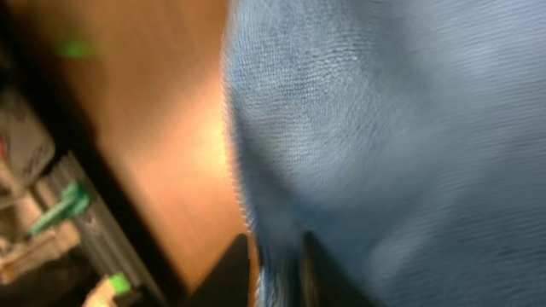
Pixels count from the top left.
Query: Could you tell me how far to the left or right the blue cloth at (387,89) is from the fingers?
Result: 5.2 centimetres to the right.
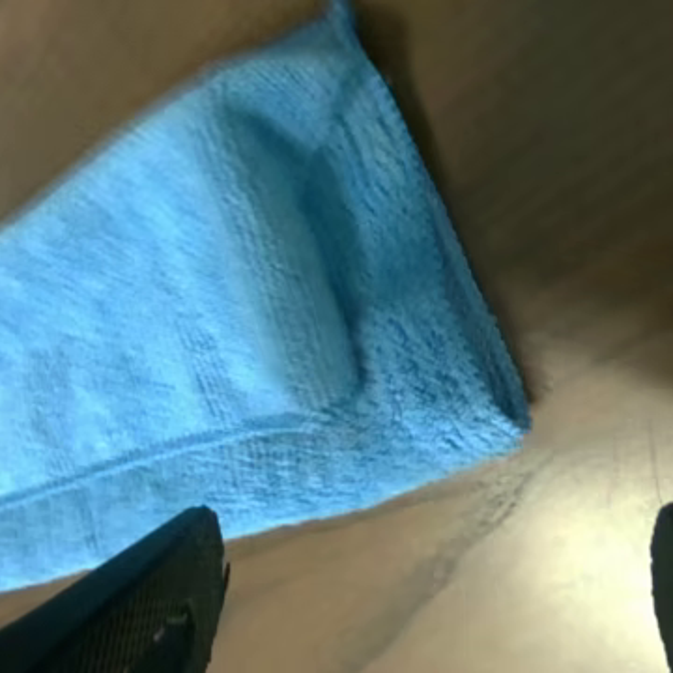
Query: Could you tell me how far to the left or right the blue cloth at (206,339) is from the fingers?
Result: 5.3 centimetres to the left.
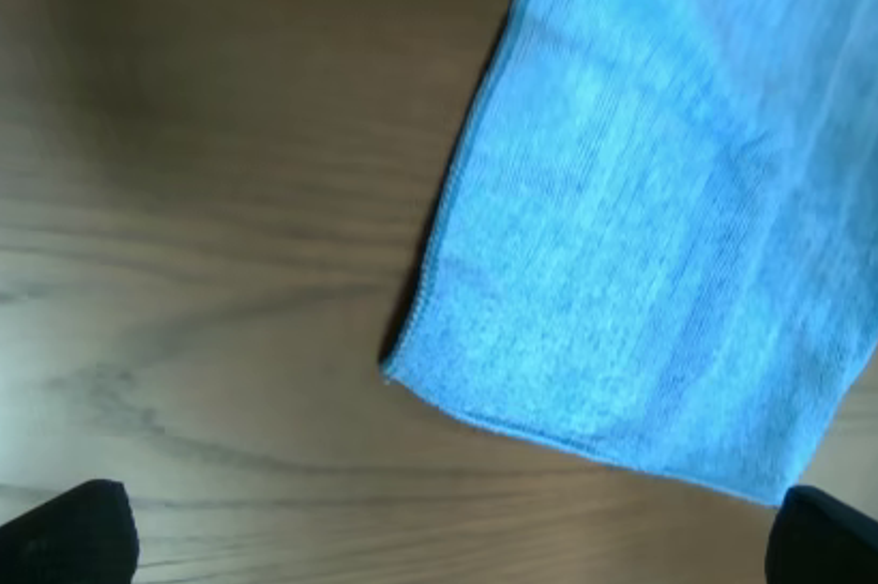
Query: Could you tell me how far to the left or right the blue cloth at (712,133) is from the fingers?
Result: 12.0 centimetres to the right.
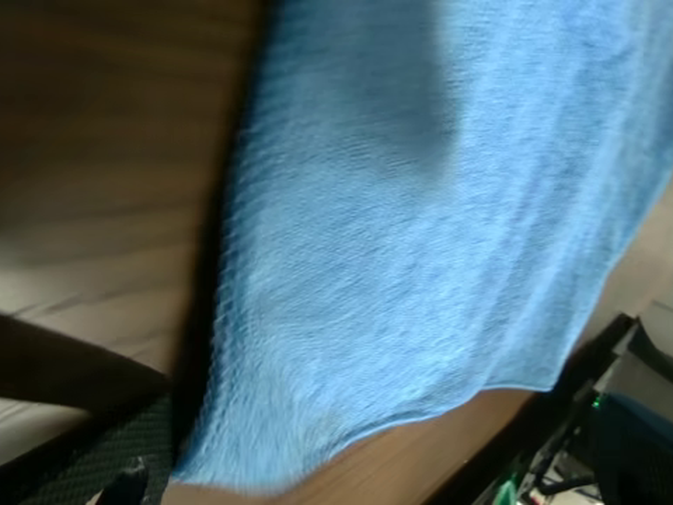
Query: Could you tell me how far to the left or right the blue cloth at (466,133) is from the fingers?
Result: 2.6 centimetres to the right.
